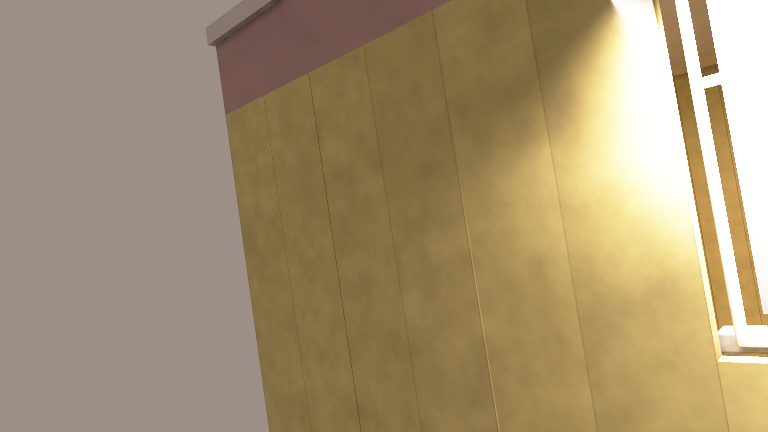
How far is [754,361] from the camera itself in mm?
1154

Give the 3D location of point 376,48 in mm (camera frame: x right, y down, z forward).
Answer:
(-25, -564, 1808)

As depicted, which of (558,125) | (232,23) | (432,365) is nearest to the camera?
(558,125)

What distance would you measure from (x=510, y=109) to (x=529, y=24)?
226 mm

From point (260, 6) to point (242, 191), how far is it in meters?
0.784

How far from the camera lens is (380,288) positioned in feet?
6.137

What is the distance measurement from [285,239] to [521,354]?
1098 mm

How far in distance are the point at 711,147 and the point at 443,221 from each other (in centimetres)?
73.7

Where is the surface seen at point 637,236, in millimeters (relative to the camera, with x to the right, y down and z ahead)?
(607, 49, 1287)

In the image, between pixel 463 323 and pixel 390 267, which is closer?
pixel 463 323

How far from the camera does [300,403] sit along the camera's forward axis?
7.291ft

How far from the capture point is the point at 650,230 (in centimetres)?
126.6

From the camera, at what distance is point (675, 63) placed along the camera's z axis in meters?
4.102

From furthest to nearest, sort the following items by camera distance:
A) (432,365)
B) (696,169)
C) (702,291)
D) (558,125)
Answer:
1. (696,169)
2. (432,365)
3. (558,125)
4. (702,291)

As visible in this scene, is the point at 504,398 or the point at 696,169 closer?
the point at 504,398

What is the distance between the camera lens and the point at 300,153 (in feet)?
6.934

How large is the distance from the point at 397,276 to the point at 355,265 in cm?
20.1

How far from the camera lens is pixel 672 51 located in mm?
3752

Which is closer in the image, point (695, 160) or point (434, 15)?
point (434, 15)

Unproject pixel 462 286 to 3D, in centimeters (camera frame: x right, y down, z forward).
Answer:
(23.9, 21.5, 163.8)

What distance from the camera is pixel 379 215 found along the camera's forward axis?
72.84 inches

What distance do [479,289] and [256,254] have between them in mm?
1142

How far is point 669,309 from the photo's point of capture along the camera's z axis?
1.250m
